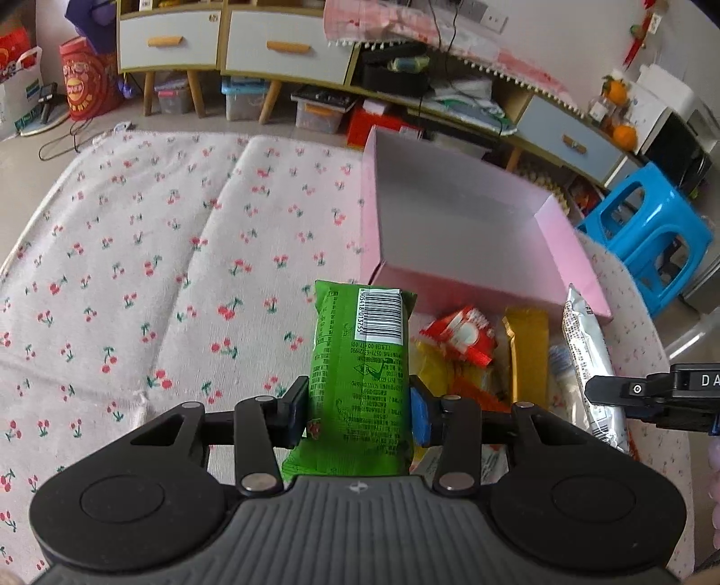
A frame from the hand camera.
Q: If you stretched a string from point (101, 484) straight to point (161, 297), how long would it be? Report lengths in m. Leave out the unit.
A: 0.181
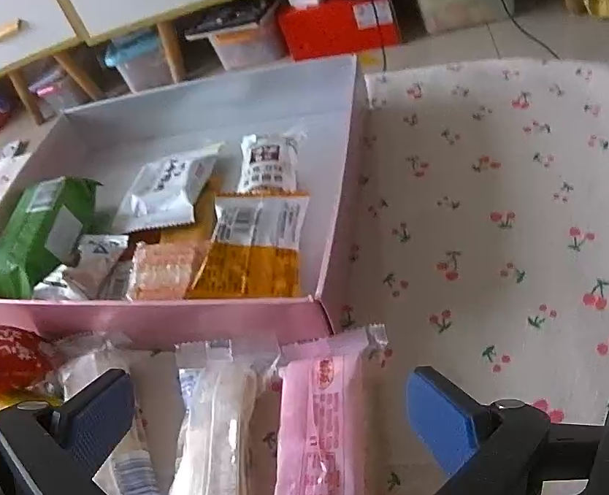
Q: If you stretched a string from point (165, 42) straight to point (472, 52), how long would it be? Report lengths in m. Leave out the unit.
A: 0.635
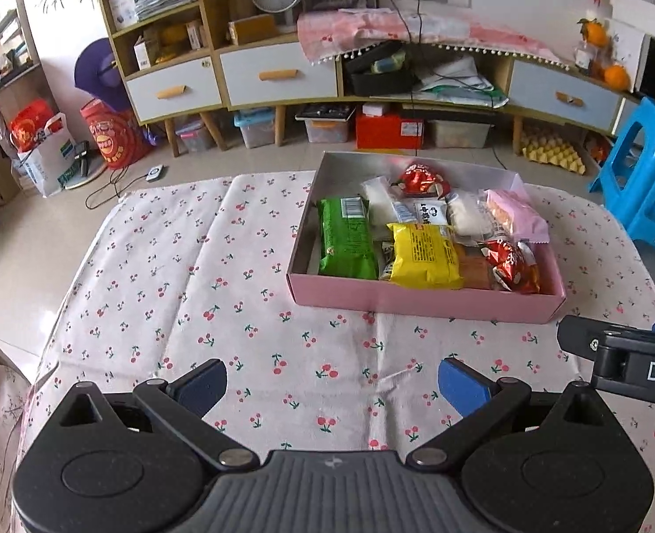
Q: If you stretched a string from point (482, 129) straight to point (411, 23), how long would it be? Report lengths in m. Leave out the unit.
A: 0.436
